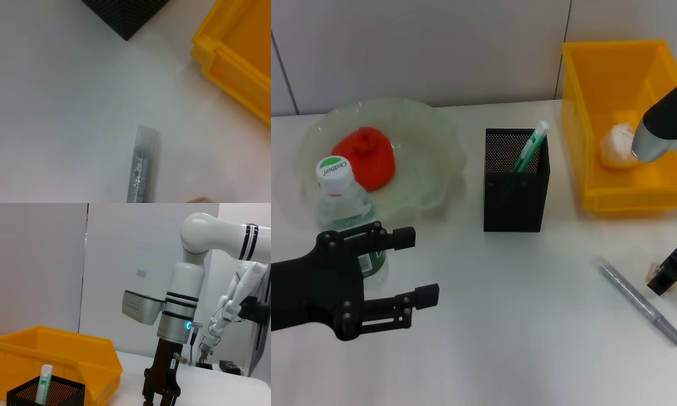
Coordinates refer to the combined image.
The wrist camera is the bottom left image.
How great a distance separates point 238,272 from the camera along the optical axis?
1.914m

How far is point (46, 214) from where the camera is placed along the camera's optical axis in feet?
2.125

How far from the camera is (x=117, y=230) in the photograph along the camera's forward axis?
808 mm

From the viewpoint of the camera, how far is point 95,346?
1.801ft

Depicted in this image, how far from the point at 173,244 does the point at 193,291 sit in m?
0.372

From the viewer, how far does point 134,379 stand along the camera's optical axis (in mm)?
648

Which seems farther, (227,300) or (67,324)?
(227,300)

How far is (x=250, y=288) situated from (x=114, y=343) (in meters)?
1.260

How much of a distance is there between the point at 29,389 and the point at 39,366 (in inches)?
3.65

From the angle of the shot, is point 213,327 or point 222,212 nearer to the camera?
point 213,327

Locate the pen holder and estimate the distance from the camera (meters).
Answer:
(63, 391), 0.372 meters

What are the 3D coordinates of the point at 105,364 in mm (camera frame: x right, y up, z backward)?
(-57, -125, -547)

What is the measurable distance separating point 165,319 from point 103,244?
466mm

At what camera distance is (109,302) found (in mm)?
845

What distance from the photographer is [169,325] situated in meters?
0.436

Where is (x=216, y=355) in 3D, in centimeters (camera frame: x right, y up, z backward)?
(78.2, -46.7, -241.6)

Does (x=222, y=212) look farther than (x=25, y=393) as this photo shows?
Yes

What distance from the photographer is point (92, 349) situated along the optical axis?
55.2 cm
